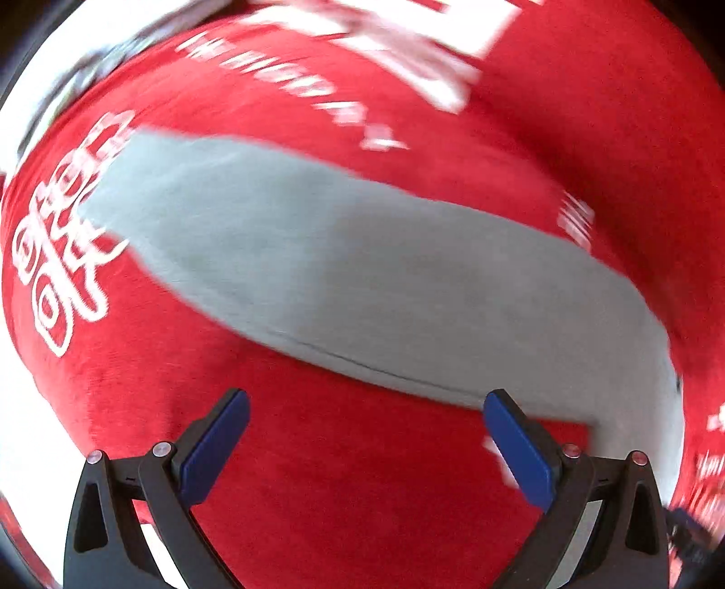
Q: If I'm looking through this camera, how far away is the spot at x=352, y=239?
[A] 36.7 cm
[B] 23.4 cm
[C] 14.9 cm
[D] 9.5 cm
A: C
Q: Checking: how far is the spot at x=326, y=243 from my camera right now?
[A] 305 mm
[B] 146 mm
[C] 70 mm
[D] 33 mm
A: B
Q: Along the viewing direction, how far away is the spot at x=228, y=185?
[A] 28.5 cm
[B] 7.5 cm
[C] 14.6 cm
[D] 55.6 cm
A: C
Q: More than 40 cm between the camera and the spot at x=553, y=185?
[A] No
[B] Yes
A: A
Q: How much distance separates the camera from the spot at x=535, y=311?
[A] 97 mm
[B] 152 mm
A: B
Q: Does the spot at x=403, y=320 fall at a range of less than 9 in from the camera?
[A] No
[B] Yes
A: B
